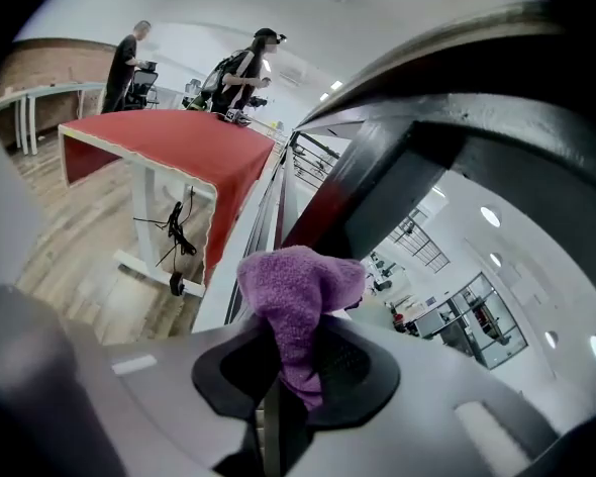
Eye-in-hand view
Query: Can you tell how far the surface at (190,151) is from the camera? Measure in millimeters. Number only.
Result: 283
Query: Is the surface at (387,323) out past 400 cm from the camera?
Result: yes
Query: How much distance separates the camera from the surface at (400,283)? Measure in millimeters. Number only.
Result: 6053
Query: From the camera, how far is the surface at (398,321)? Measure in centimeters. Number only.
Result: 531.6
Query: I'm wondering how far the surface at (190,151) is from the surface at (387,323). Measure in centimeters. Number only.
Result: 736.9
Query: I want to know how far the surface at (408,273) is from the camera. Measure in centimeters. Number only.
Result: 590.1
